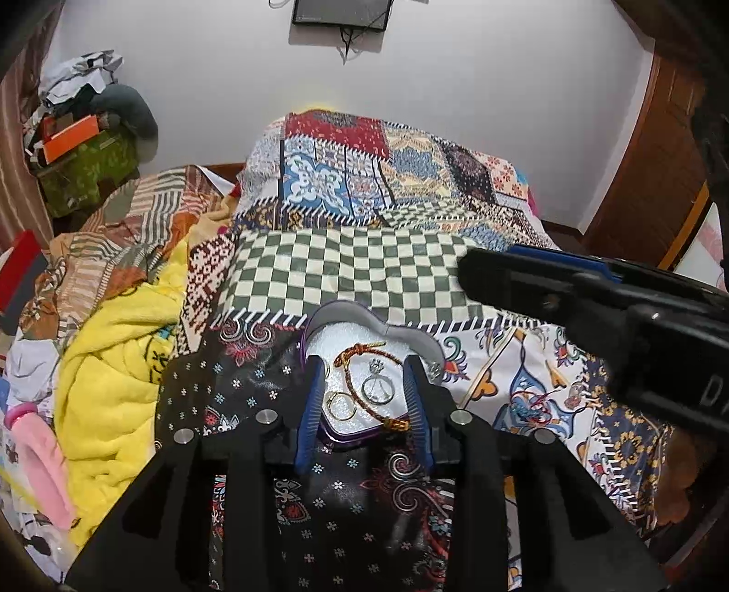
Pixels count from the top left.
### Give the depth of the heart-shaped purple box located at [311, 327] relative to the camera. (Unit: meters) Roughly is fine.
Roughly 0.19 meters from the viewpoint.

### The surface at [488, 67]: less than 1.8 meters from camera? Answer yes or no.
yes

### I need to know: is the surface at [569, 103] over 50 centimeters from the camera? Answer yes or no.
yes

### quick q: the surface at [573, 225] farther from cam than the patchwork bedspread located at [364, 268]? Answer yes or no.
yes

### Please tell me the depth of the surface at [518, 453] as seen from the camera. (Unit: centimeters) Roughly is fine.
Depth: 6 centimeters.

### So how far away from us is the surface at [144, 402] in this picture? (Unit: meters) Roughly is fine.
About 0.21 meters from the camera.

